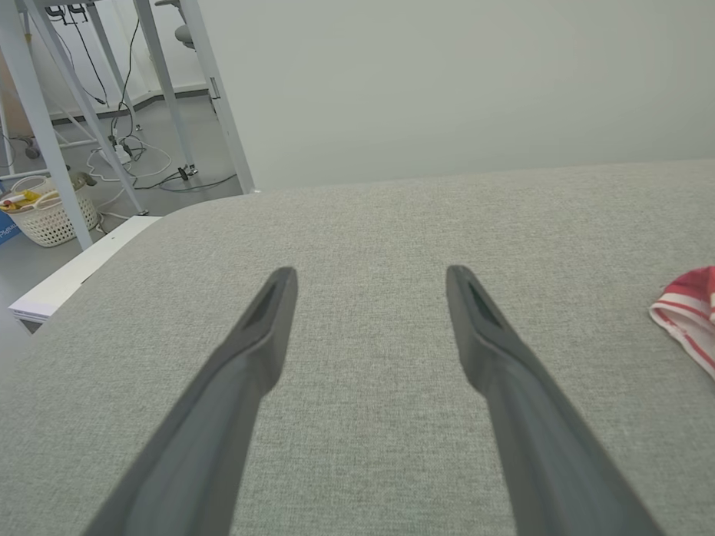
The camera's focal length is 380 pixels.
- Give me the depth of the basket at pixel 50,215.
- Estimated at 1.193 meters.
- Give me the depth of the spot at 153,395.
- Estimated at 0.237 meters.
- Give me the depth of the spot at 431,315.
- Estimated at 0.248 meters.
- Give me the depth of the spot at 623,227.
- Estimated at 0.290 meters.
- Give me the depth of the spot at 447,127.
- Estimated at 0.615 meters.
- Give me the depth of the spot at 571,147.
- Estimated at 0.604 meters.
